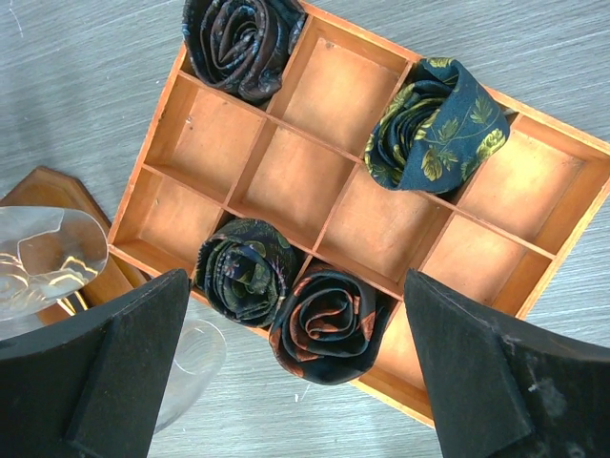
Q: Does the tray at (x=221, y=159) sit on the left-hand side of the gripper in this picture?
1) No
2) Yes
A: 2
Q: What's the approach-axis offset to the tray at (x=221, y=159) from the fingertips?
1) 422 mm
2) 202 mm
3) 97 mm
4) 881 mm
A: 2
